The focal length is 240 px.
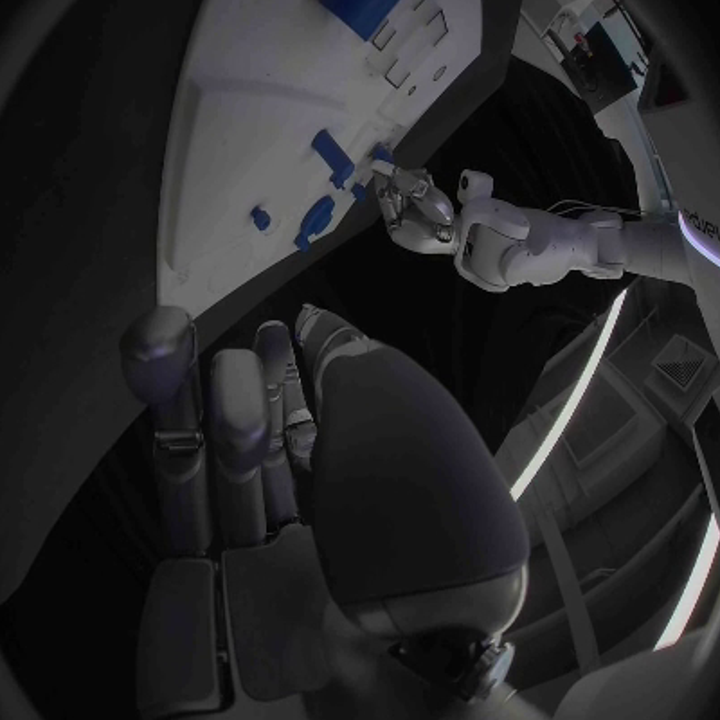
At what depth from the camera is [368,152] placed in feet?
0.91

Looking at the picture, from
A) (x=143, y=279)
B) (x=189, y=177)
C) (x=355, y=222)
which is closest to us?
(x=189, y=177)

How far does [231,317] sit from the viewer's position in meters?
0.36

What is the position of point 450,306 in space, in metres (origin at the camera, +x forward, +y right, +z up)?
(0.952, 0.372, 0.175)

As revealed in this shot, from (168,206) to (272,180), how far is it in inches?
3.29

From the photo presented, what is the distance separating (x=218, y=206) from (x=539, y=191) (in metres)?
1.34

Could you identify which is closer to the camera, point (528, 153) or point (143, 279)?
point (143, 279)

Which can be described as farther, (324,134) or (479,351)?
(479,351)

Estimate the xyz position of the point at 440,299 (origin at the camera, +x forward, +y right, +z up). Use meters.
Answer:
(0.947, 0.324, 0.196)

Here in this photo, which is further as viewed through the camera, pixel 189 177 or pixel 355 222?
pixel 355 222

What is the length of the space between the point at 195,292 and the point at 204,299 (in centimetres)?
2.8

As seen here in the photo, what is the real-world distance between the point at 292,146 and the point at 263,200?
1.78 inches

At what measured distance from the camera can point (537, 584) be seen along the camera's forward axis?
1.56 m

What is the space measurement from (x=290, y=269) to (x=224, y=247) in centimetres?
25.3

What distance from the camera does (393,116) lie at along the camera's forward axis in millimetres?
235

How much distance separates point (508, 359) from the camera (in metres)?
1.05

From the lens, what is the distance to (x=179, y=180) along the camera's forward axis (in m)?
0.10

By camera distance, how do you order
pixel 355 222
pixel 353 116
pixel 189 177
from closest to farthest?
pixel 189 177 < pixel 353 116 < pixel 355 222

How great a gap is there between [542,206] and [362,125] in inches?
47.17

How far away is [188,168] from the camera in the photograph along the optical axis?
0.310 ft

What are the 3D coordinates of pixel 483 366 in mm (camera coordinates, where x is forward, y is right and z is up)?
(1028, 560, -18)

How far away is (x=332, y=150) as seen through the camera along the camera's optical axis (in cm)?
16.7

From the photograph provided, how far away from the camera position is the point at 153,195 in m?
0.10
